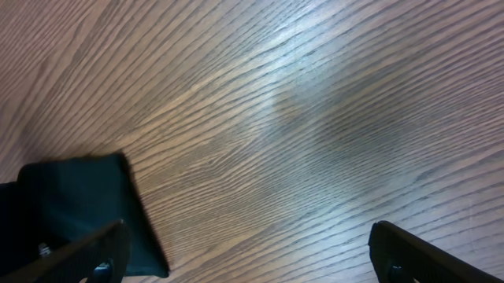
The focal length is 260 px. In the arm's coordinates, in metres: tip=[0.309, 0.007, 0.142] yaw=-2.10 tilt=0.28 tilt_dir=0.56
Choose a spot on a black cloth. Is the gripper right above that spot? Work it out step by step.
Black cloth: at (75, 192)
Going straight down, the gripper lands at: (291, 131)
Gap right in the image ≈ -0.260 m
Gap up in the image ≈ -0.094 m
Image right, in the arm's axes = (cos(yaw), sin(yaw)) = (cos(-2.10), sin(-2.10)) = (-0.505, -0.863)
Image up, in the arm's axes = (-sin(yaw), cos(yaw)) = (0.863, -0.505)
Move = gap right · image right + gap up · image up = -0.260 · (-0.505, -0.863) + (-0.094) · (0.863, -0.505) = (0.050, 0.272) m
Goal = tip + move = (0.309, 0.007) + (0.050, 0.272) = (0.359, 0.279) m
Distance to move = √(0.050² + 0.272²) = 0.277 m
Lined up (within 0.02 m)? 0.277 ≥ 0.02, so no
